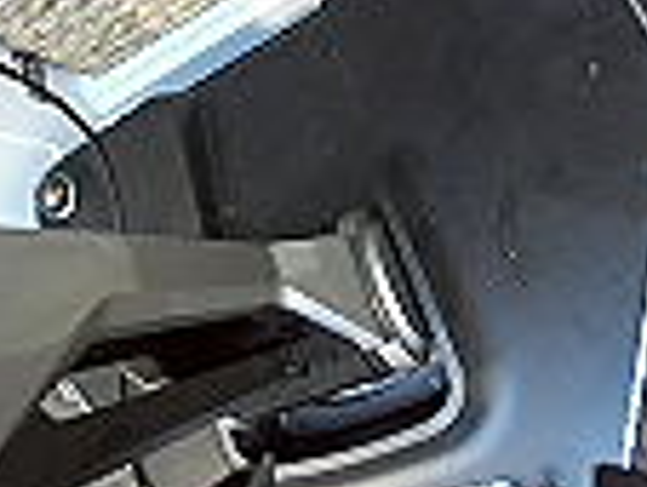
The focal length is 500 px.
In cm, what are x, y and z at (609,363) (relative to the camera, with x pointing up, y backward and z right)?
(-8.4, -33.5, 19.9)

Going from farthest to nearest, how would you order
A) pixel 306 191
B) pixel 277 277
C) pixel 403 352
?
pixel 306 191 → pixel 403 352 → pixel 277 277

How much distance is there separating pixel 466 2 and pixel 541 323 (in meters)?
0.276

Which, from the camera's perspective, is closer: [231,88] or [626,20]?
[626,20]

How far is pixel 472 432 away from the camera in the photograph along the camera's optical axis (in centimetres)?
36.8

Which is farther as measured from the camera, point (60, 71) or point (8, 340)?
point (60, 71)

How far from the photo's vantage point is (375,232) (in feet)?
1.163

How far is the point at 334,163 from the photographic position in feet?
1.590

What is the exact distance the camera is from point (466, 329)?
1.249ft

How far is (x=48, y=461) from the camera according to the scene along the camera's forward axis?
14.3cm

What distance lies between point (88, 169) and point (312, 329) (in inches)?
16.64

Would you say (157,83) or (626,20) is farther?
(157,83)

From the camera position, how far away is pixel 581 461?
0.335 meters

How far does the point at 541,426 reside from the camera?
0.349 meters

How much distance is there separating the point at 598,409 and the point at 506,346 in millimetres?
73

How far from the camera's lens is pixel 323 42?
531 mm

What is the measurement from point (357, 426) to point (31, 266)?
13.69 inches

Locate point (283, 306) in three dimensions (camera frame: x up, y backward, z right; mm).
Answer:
(-33, -265, -21)

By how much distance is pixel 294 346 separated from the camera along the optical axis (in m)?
0.267

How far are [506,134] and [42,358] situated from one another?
0.357 metres

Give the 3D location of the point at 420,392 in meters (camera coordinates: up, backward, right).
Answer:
(-0.126, -0.417, 0.083)

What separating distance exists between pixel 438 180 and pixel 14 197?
557 mm

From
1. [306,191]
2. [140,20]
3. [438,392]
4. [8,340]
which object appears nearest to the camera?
[8,340]
